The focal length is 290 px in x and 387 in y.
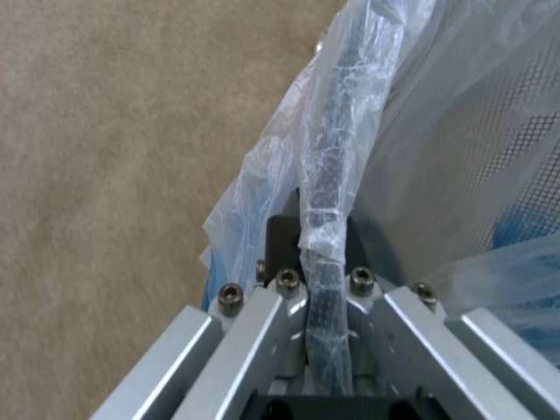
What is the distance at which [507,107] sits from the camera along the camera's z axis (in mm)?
179

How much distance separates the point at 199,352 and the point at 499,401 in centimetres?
6.9

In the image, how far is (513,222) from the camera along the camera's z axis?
0.660ft

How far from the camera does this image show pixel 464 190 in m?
0.215

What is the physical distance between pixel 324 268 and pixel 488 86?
156 mm

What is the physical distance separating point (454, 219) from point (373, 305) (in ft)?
0.561

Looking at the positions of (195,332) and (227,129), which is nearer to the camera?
(195,332)

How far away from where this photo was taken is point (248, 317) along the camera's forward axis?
0.269 ft

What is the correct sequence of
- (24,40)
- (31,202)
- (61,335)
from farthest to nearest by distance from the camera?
(24,40) → (31,202) → (61,335)

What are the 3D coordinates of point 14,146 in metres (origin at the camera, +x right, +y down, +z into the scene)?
(-0.407, -0.077, 0.431)

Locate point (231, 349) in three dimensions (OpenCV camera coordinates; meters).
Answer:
(-0.013, 0.026, 0.073)

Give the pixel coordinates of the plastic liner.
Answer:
(326, 175)

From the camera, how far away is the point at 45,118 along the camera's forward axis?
0.451 metres

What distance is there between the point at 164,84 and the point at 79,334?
32.0 cm

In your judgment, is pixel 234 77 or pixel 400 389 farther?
pixel 234 77

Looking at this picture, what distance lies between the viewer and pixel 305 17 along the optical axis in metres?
0.588

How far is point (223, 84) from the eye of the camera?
1.681 feet

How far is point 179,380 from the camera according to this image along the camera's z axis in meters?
0.070
